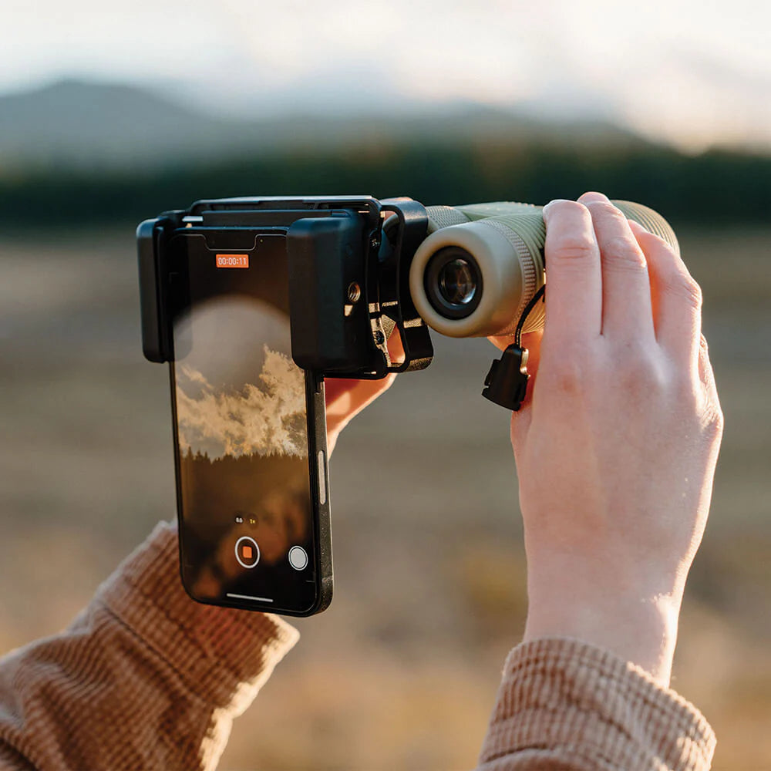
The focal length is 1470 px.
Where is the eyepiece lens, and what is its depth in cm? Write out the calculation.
Pixel: (453, 282)
Endpoints: (448, 246), (458, 318)
Apparent span = sqrt((458 - 448)^2 + (318 - 246)^2) = 73 px
Real span ≈ 2.6 cm
Depth = focal length * real span / apparent span = 1470 * 2.6 / 73 = 52.4 cm
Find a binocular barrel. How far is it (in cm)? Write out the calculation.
Pixel: (490, 265)
Endpoints: (412, 293), (652, 210)
Apparent span = sqrt((652 - 412)^2 + (293 - 210)^2) = 254 px
Real span ≈ 9.3 cm
Depth = focal length * real span / apparent span = 1470 * 9.3 / 254 = 53.8 cm
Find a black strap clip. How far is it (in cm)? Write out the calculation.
Pixel: (508, 378)
Endpoints: (501, 405), (516, 345)
Apparent span = sqrt((516 - 501)^2 + (405 - 345)^2) = 62 px
Real span ≈ 2.2 cm
Depth = focal length * real span / apparent span = 1470 * 2.2 / 62 = 52.2 cm
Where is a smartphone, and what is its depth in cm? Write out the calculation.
Pixel: (246, 429)
Endpoints: (221, 231), (267, 611)
Apparent span = sqrt((267 - 221)^2 + (611 - 231)^2) = 383 px
Real span ≈ 15.3 cm
Depth = focal length * real span / apparent span = 1470 * 15.3 / 383 = 58.7 cm
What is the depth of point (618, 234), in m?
0.50
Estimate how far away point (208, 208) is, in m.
0.59
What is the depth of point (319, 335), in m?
0.54
